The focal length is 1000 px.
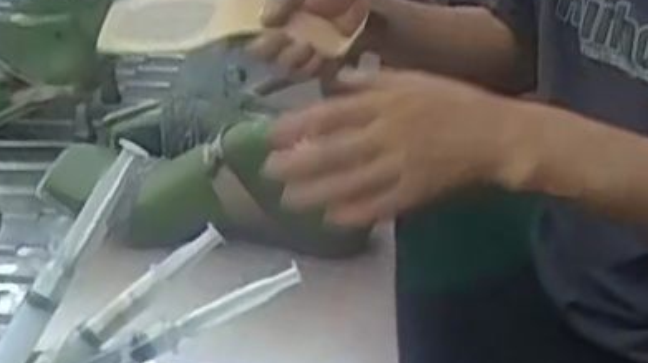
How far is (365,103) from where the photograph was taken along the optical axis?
0.66 m

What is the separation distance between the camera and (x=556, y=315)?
37.13 inches

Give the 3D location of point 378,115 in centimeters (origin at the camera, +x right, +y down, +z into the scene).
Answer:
(3.6, -4.3, 65.3)

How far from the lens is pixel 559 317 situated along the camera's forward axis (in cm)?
94.0

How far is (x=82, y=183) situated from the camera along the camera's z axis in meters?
0.76

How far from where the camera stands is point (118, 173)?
495mm

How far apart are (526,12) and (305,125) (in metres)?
0.45

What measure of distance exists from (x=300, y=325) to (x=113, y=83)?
0.66 m

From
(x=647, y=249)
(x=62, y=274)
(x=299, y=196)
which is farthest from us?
(x=647, y=249)

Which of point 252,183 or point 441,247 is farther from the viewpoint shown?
point 441,247

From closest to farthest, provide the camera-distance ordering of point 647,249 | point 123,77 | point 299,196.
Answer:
1. point 299,196
2. point 647,249
3. point 123,77

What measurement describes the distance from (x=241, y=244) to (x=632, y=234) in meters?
0.39

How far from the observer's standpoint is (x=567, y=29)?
1001mm

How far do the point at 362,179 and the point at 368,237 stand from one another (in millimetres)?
89

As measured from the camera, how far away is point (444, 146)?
65.4 centimetres

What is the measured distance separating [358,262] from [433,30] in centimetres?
38.8

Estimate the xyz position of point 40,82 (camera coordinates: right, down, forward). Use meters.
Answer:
(-0.300, -0.105, 1.086)

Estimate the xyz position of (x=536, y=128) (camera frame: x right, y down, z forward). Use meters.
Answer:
(0.139, -0.035, 0.654)

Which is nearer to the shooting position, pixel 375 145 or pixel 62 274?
pixel 62 274

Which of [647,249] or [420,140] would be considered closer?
[420,140]

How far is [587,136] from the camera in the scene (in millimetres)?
662

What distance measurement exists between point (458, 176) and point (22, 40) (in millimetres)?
610

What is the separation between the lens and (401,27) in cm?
100.1
